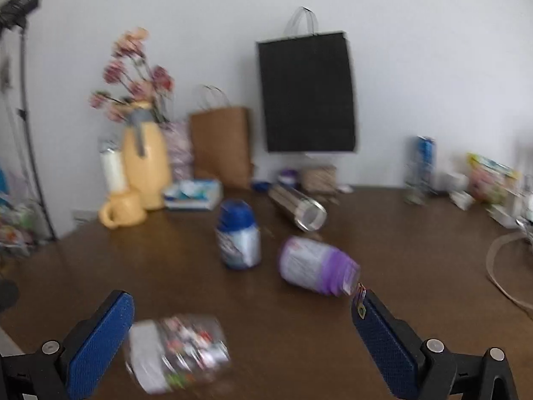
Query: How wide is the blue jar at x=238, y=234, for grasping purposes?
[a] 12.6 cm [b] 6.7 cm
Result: b
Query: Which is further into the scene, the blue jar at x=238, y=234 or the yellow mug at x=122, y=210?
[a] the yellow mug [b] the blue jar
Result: a
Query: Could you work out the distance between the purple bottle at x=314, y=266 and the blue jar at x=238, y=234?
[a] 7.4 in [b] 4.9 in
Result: b
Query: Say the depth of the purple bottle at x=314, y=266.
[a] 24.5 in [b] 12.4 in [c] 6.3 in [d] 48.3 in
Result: b
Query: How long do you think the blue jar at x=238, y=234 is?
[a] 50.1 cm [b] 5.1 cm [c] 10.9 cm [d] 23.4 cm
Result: c
